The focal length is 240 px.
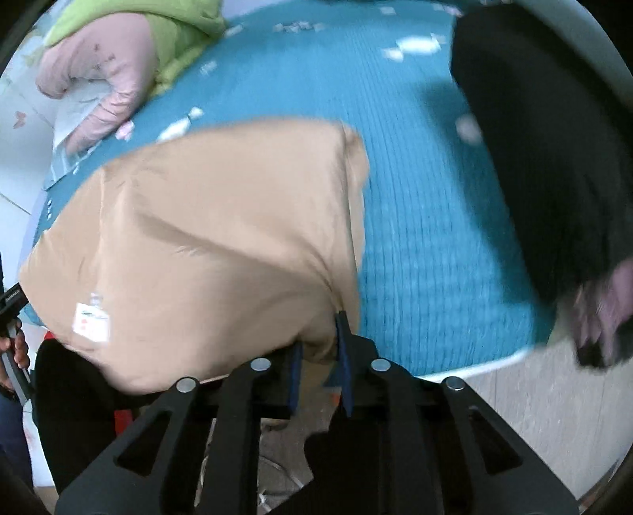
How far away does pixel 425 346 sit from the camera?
0.182m

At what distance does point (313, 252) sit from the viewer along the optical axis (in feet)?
0.467

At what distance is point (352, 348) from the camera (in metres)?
0.093

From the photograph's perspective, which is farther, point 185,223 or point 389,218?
point 389,218

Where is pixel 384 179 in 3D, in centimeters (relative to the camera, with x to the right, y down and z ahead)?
(7.0, -8.1, 23.2)

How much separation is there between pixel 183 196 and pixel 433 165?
238 mm

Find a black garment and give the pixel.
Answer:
[554,158]

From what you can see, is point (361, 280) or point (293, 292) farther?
point (361, 280)

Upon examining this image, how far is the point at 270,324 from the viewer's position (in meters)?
0.105

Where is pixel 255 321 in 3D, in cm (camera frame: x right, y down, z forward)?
(-2.8, 2.8, 10.6)

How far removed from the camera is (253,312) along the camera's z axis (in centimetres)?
10.8

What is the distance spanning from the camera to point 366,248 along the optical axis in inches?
8.51

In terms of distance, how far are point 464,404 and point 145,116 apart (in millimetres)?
724

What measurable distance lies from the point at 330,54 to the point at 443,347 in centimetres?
48.2

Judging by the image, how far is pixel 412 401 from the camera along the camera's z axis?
0.197ft

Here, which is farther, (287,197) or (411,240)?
(411,240)

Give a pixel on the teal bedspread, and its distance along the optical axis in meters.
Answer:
(427, 237), 0.206 meters

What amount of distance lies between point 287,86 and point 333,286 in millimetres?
344

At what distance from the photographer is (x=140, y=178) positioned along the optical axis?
15.9cm
